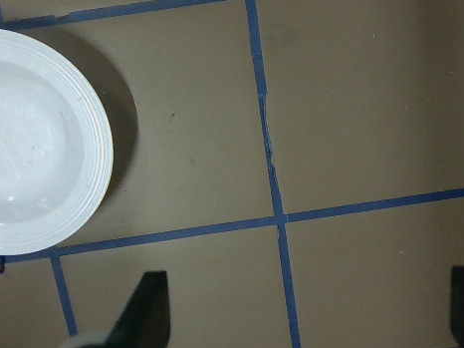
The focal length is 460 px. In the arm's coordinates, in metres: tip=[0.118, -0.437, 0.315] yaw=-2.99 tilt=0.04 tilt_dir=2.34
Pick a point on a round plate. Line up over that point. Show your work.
Round plate: at (32, 141)
Where the gripper would land: (277, 128)
Offset right in the image ≈ -0.247 m
Offset up in the image ≈ -0.005 m
Image right, in the arm's axes = (cos(yaw), sin(yaw)) = (cos(-2.99), sin(-2.99)) = (-0.989, -0.151)
Image up, in the arm's axes = (-sin(yaw), cos(yaw)) = (0.151, -0.989)
Move = offset right × image right + offset up × image up = -0.247 × (-0.989, -0.151) + (-0.005) × (0.151, -0.989) = (0.244, 0.042) m
New position = tip + move = (0.118, -0.437) + (0.244, 0.042) = (0.362, -0.395) m
Length of the move = √(0.244² + 0.042²) = 0.248 m
Lined up before moving (within 0.02 m)? 0.248 ≥ 0.02, so no
